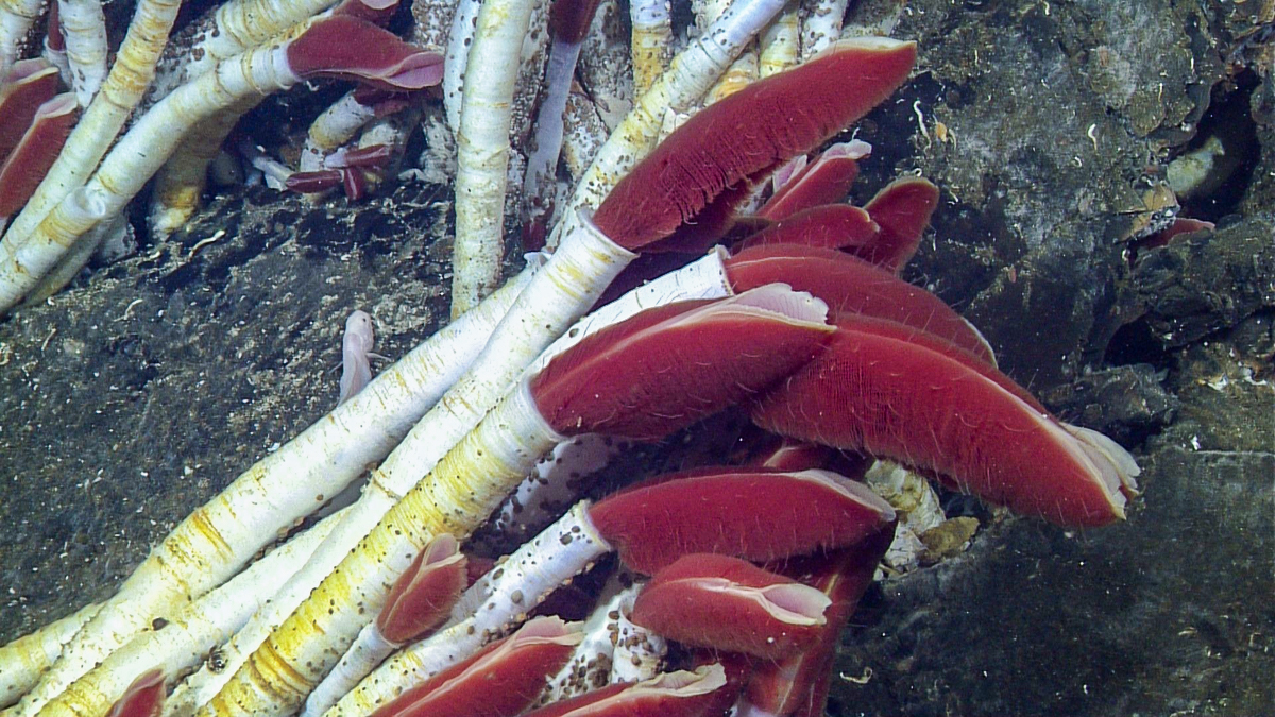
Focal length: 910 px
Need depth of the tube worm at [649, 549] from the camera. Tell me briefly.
From where the picture was taken, the tube worm at [649, 549] is about 52.6 cm away.
